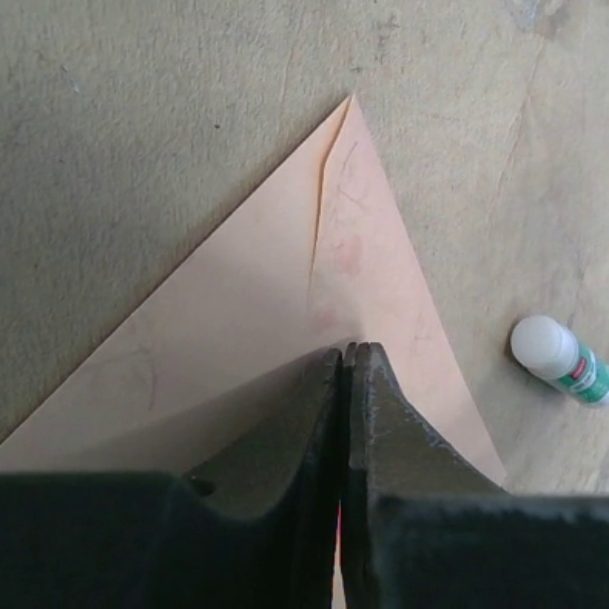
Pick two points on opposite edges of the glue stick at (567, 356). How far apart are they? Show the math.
Real size ≈ 1.7 cm
Edge pixels: (550, 383), (578, 341)
Apparent size = sqrt((578 - 550)^2 + (383 - 341)^2) = 50 px
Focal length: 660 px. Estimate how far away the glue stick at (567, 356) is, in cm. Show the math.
Distance from the camera = focal length * real size / apparent size = 660 * 1.7 / 50 = 22.4 cm
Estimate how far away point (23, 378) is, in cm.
9.7
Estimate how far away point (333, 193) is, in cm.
14.0
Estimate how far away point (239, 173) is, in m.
0.121
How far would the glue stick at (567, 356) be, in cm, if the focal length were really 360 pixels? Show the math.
Distance from the camera = focal length * real size / apparent size = 360 * 1.7 / 50 = 12.2 cm
